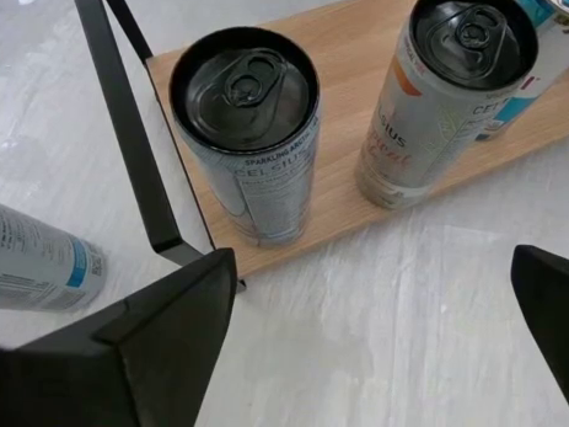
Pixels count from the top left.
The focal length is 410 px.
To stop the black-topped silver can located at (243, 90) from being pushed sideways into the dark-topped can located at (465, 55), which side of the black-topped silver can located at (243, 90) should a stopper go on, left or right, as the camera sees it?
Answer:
Right
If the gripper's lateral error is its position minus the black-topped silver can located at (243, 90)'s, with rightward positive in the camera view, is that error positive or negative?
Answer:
Positive
